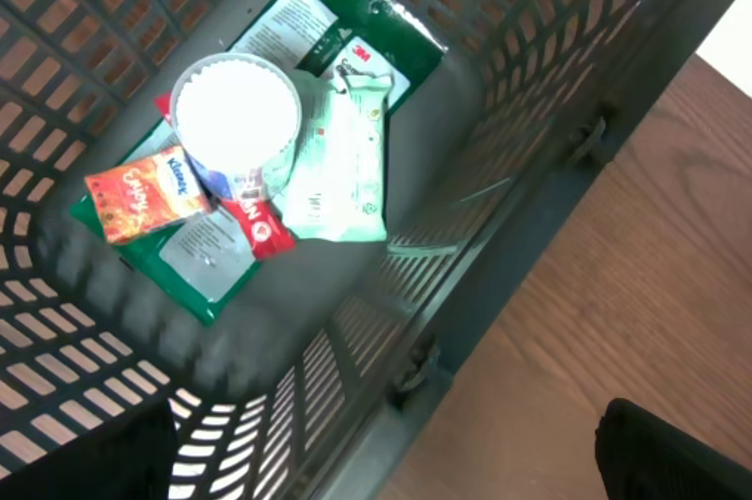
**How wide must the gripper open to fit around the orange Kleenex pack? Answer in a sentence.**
To grasp the orange Kleenex pack, the gripper must open about 52 millimetres.

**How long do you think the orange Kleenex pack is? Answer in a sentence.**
From one end to the other, the orange Kleenex pack is roughly 73 millimetres.

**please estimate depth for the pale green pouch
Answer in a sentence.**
Relative to the camera, the pale green pouch sits at a depth of 381 millimetres.

